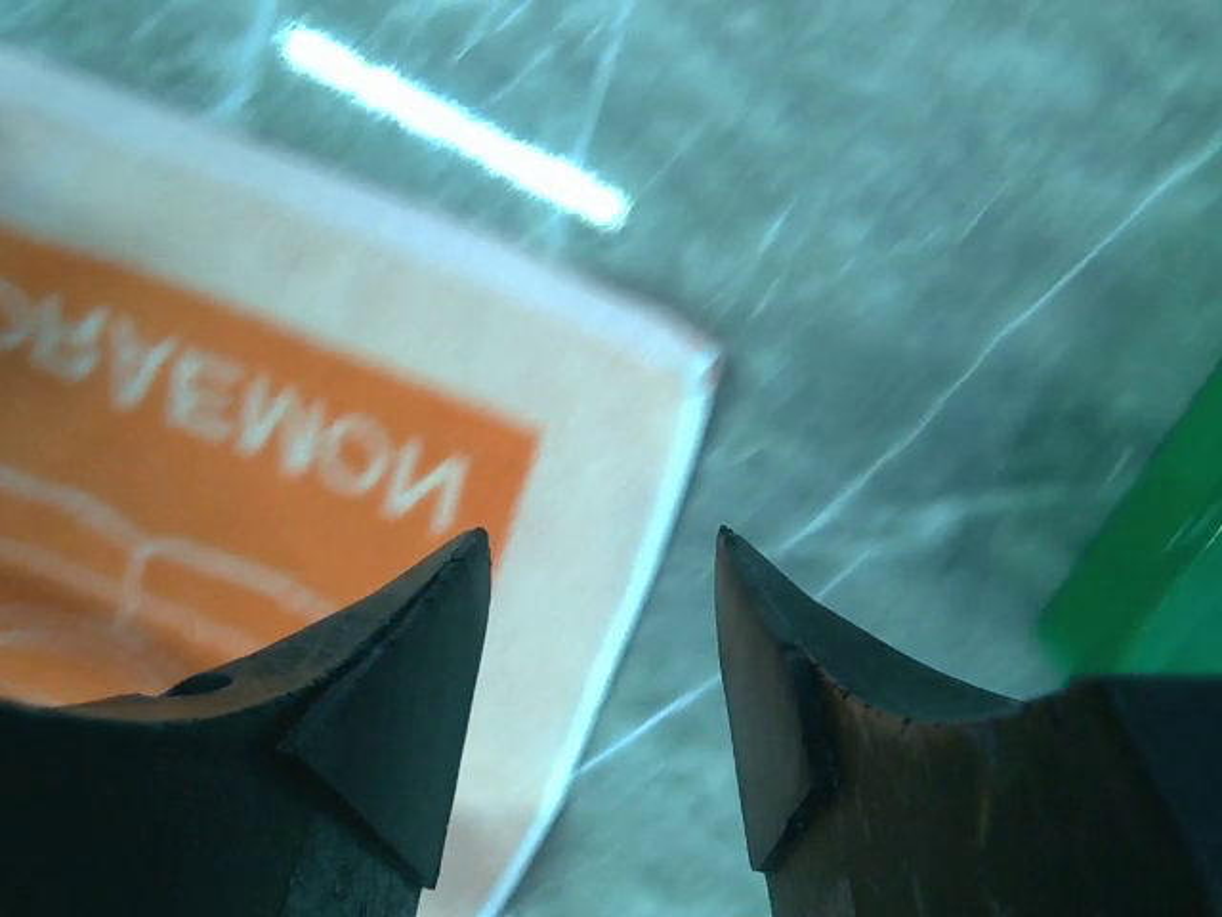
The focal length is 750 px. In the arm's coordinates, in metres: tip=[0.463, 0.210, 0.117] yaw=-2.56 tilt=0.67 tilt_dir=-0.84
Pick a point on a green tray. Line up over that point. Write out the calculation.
Green tray: pixel (1138, 602)
Where the gripper would land: (651, 447)
Error right in the picture ≈ 0.132 m
Error up in the picture ≈ -0.029 m
Picture right, in the arm's axes = (cos(yaw), sin(yaw)) = (cos(-2.56), sin(-2.56)) = (-0.836, -0.549)
Picture up, in the arm's axes = (-sin(yaw), cos(yaw)) = (0.549, -0.836)
Move = error right * picture right + error up * picture up = 0.132 * (-0.836, -0.549) + (-0.029) * (0.549, -0.836) = (-0.126, -0.048) m
Goal = tip + move = (0.463, 0.210) + (-0.126, -0.048) = (0.337, 0.162) m
Distance to move = sqrt((-0.126)^2 + (-0.048)^2) = 0.135 m
Lined up already (within 0.02 m)? 0.135 >= 0.02, so no
